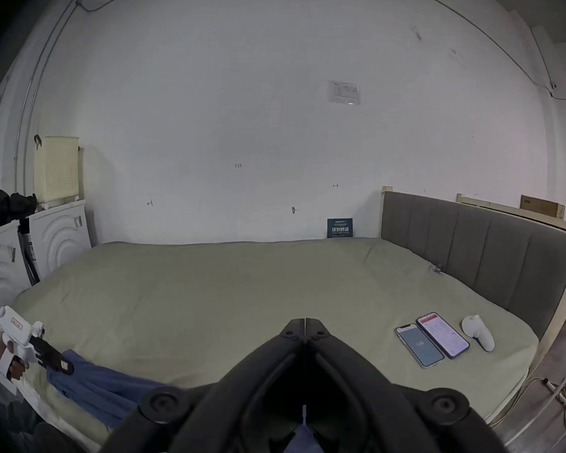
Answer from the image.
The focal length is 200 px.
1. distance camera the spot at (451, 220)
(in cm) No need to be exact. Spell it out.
Sixty-one centimetres
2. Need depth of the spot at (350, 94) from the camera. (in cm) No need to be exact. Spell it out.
One hundred twelve centimetres
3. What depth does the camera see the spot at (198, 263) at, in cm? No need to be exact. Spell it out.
Ninety-one centimetres
